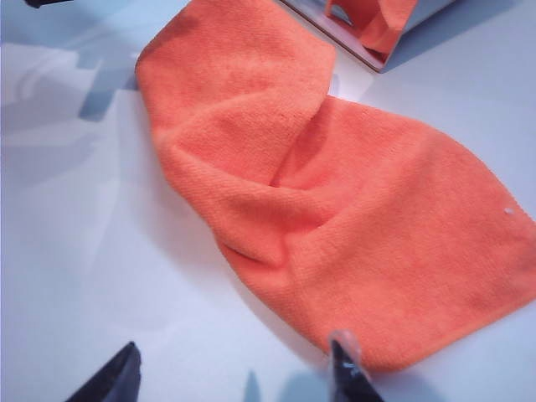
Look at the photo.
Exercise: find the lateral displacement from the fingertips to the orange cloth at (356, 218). Right: 5.2 centimeters.
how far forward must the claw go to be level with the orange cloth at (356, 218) 11.0 centimeters.
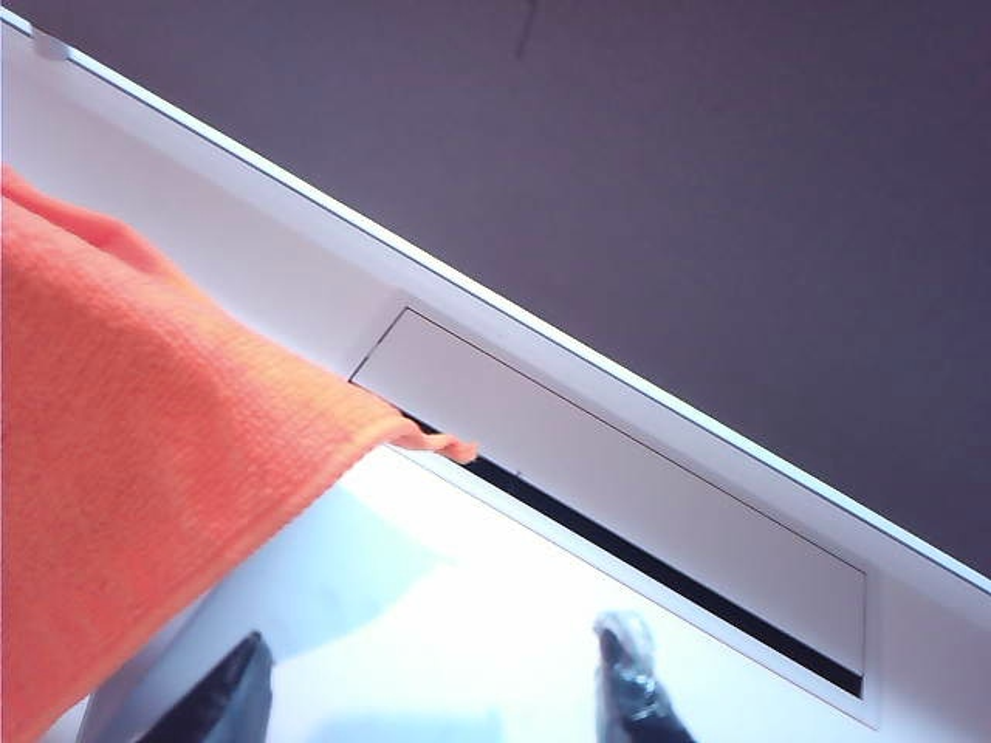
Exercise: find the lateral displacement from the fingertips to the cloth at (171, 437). Left: 7.2 centimeters.
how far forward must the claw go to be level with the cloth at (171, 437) 7.2 centimeters.
